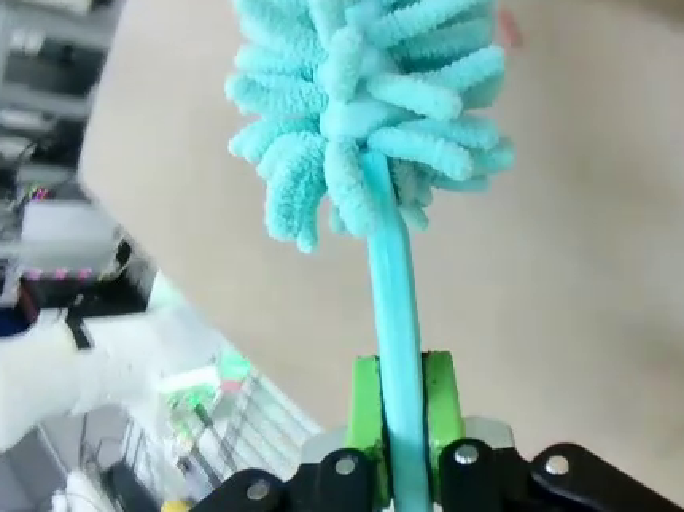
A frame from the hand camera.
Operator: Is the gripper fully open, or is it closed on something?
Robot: The gripper is closed on a slender blue-green handle.
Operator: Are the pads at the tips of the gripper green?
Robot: Yes, the pads at the tips of the gripper are green.
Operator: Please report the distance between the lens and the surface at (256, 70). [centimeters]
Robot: 14.3 centimeters
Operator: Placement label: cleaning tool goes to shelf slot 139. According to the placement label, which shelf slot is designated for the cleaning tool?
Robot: Shelf slot 139.
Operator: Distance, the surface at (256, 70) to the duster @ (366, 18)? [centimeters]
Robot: 3.2 centimeters
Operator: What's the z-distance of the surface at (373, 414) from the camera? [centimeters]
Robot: 12.5 centimeters
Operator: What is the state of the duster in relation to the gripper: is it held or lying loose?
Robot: The duster is held by its handle between the jaws of the gripper.
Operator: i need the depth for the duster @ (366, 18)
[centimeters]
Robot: 12.9 centimeters
